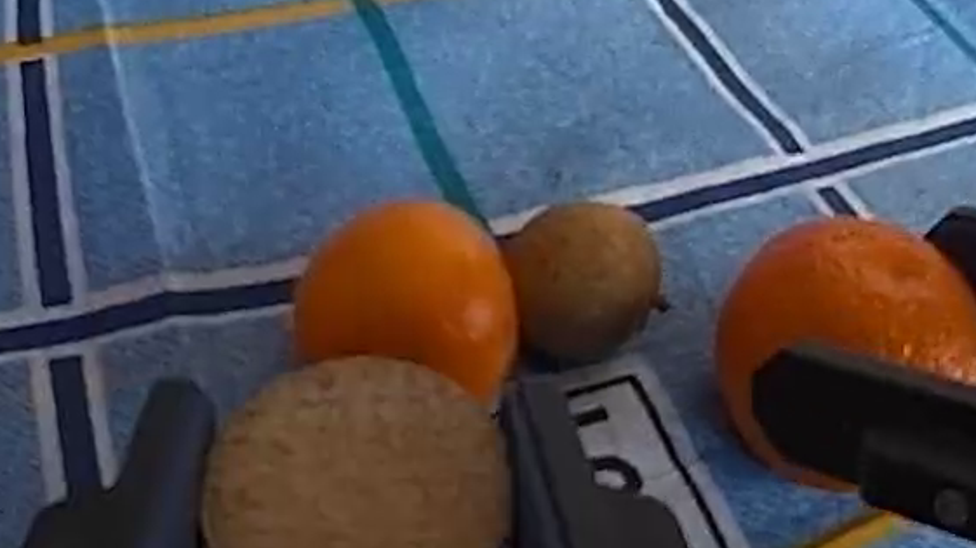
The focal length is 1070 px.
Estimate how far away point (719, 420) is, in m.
0.168
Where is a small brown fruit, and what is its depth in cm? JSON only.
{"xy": [581, 267], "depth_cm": 16.7}
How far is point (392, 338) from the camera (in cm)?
14.9
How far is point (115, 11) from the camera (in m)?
0.243
